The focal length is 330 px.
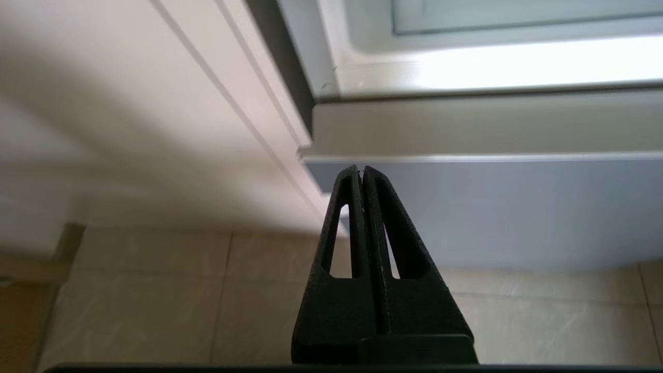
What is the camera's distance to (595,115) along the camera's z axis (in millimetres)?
294

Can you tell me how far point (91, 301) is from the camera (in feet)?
3.678

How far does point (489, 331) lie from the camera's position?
2.854 feet

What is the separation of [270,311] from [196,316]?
0.246 m

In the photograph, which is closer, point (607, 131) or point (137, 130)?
point (607, 131)

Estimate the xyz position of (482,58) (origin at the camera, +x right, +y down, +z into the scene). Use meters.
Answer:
(0.130, -0.112, 0.292)

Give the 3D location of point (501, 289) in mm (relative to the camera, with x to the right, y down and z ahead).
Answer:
(448, 276, 893)

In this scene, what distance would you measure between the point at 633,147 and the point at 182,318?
3.801 feet

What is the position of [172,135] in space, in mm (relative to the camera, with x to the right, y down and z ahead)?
(-237, -75, 495)

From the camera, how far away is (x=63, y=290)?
1.146 metres

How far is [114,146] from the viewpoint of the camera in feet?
1.770

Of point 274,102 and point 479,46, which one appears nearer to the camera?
point 479,46

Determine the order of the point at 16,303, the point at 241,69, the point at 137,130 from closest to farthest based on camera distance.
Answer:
the point at 241,69 < the point at 137,130 < the point at 16,303

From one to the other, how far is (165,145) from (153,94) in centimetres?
14.3

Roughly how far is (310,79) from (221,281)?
91.9 cm

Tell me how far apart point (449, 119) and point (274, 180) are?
392mm

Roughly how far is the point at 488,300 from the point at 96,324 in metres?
1.214

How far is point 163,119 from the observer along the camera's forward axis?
0.455m

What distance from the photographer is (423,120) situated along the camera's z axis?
1.049 feet

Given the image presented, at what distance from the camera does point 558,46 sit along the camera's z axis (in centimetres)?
27.6

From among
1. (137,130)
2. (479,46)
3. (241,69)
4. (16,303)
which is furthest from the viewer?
(16,303)

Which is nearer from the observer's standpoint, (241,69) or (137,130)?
(241,69)

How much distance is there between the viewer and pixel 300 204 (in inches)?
30.13
